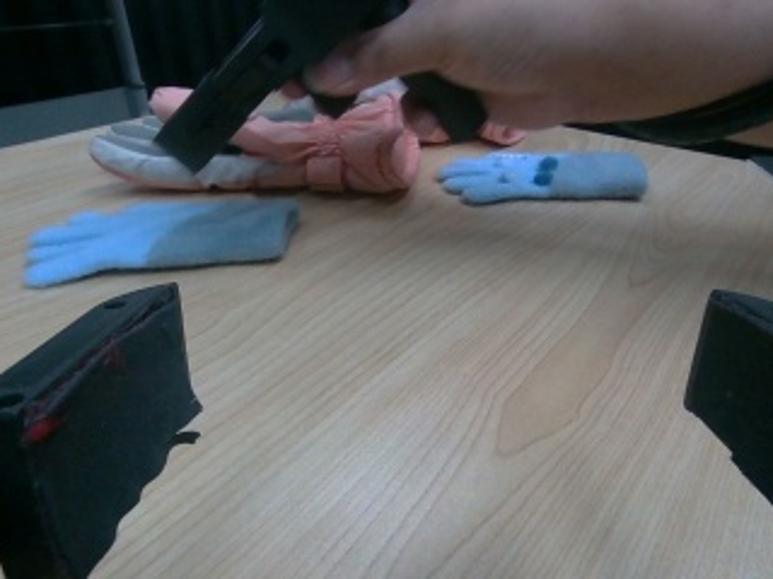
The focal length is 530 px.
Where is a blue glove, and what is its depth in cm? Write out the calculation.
Location: (160, 235)
Opposite edges: (26, 252), (295, 221)
Size in the image = √((295 - 26)² + (252 - 221)²) = 271 px
Physical size ≈ 13.9 cm
Depth = focal length × physical size / size in the image = 530 × 13.9 / 271 = 27.2 cm
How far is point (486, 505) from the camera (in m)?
0.15
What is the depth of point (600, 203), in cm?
33.6
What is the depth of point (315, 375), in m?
0.20
